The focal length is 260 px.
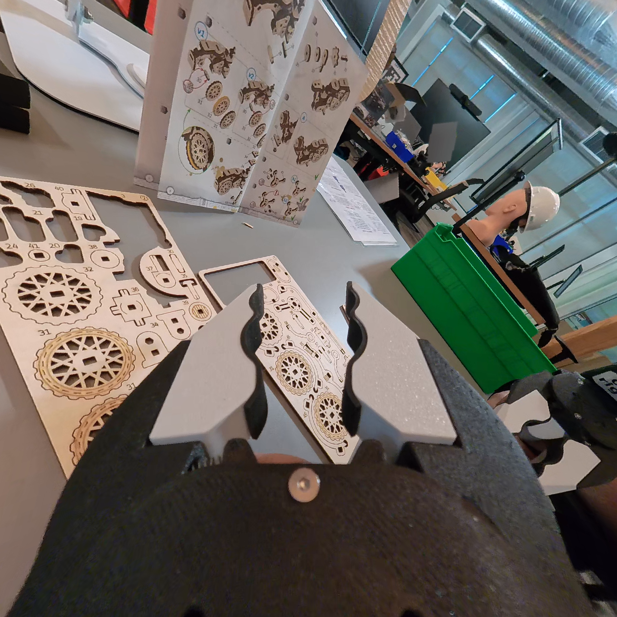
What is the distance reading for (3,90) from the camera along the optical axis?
13.8 cm

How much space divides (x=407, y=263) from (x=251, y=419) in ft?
1.419

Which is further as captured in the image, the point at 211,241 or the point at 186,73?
the point at 211,241

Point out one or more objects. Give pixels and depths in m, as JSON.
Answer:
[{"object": "small wooden parts sheet", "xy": [302, 350], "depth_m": 0.206}]

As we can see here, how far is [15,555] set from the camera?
0.080 metres

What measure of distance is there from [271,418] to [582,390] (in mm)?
319

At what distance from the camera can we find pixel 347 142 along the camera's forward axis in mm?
3164

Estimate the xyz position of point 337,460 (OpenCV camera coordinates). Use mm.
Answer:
(19, 101, 171)

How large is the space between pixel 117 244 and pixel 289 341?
0.128 meters

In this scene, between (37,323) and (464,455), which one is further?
(37,323)

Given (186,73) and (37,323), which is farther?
(186,73)

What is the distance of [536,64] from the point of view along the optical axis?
4.548m

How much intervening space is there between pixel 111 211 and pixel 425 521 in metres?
0.213

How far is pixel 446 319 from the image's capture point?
0.432 meters

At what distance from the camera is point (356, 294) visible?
0.119 m

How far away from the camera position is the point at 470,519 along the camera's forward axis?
0.046 metres

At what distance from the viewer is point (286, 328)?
20.8cm

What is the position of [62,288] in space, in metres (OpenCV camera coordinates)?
(-0.117, -0.010, 0.123)
